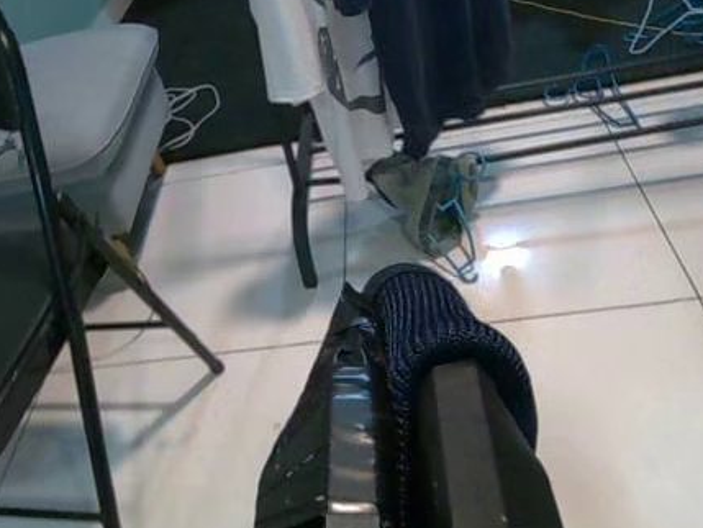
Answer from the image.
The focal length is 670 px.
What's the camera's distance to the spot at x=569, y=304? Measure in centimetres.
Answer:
102.9 centimetres
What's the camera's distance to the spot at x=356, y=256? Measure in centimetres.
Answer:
119.8 centimetres
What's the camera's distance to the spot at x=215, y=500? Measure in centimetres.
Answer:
89.7 centimetres
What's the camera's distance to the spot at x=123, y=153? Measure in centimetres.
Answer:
116.6 centimetres
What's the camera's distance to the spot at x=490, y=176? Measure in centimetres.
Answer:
129.1 centimetres
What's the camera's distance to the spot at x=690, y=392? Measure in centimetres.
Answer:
89.2 centimetres
